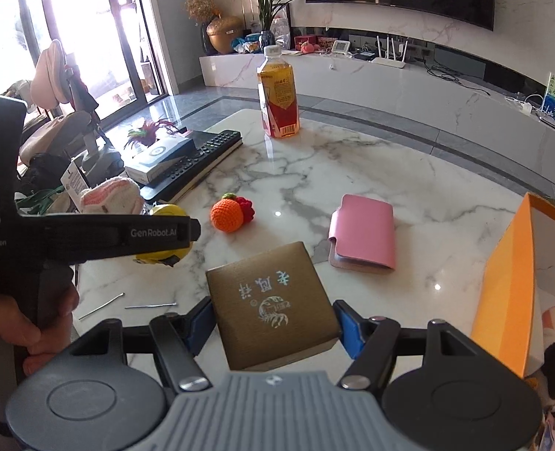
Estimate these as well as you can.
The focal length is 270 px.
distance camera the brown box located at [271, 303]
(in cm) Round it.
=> 11 centimetres
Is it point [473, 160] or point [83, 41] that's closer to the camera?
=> point [473, 160]
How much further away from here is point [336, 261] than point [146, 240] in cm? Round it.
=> 19 centimetres
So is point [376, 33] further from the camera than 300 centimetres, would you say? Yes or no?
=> no
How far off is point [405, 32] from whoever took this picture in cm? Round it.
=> 123 centimetres
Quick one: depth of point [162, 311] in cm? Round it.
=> 28 centimetres
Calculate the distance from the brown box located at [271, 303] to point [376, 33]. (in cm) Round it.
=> 187 centimetres
